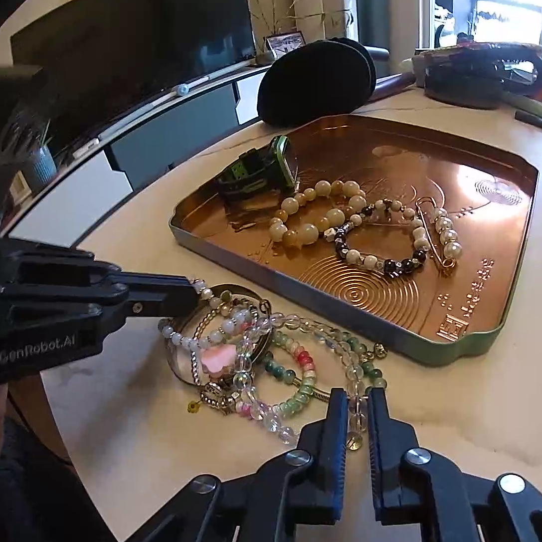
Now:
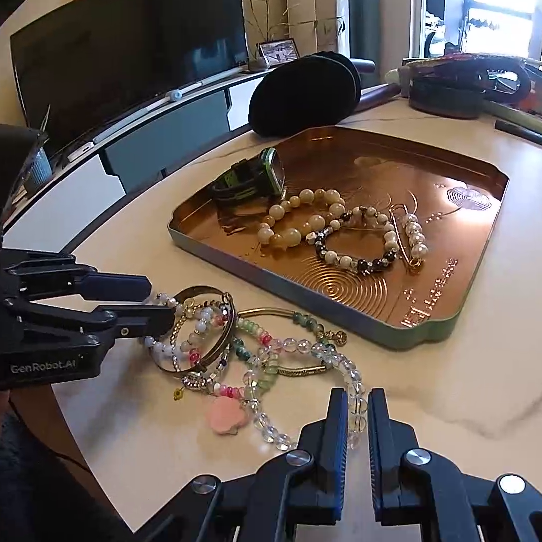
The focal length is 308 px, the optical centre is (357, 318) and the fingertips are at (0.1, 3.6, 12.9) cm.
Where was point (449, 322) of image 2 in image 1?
[492, 334]
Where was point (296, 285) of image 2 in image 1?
[313, 290]
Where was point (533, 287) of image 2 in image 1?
out of view
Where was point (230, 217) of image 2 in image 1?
[238, 211]
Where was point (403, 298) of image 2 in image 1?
[437, 305]
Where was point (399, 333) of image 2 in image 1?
[436, 348]
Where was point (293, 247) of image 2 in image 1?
[309, 245]
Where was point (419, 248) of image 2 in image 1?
[452, 247]
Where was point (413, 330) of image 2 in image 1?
[452, 345]
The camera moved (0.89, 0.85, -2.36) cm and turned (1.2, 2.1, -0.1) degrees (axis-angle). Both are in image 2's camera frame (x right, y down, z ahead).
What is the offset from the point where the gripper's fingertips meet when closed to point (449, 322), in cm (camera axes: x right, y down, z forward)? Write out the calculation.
In image 1: (492, 334)
Lens distortion: too large to triangulate
Estimated depth ≈ 16.0 cm
Right of the camera = (x − centre x) × depth ÷ focal length = (449 − 357) × 16.0 ÷ 308 = 4.8 cm
Down from the camera = (y − centre y) × depth ÷ focal length = (322 − 318) × 16.0 ÷ 308 = 0.2 cm
Offset = (right, down, depth) − fingertips = (4.8, 0.2, 16.0) − (0.1, 3.6, 12.9) = (4.7, -3.4, 3.1) cm
Between the fingers? no
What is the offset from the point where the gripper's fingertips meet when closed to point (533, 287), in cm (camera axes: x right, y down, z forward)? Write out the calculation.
In image 1: out of view, so can't triangulate
Estimated depth ≈ 19.7 cm
Right of the camera ≈ 12.9 cm
Down from the camera ≈ -2.3 cm
Offset = (right, down, depth) − fingertips = (12.9, -2.3, 19.7) − (0.1, 3.6, 12.9) = (12.8, -5.9, 6.8) cm
Between the fingers? no
